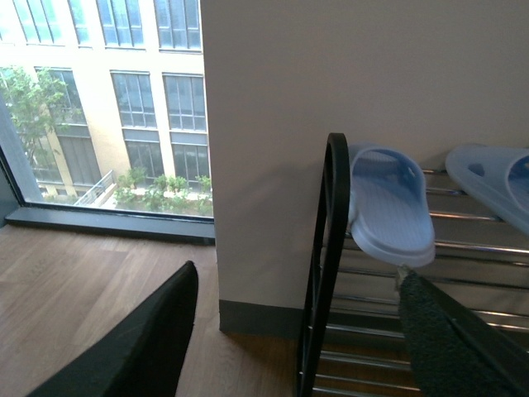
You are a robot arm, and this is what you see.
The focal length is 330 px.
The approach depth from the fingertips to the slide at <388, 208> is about 0.232m.
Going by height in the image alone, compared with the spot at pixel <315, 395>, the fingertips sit higher.
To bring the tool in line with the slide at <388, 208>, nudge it right.
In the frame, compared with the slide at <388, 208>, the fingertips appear lower.
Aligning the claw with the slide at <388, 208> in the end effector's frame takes 0.129m to the right and 0.116m down.
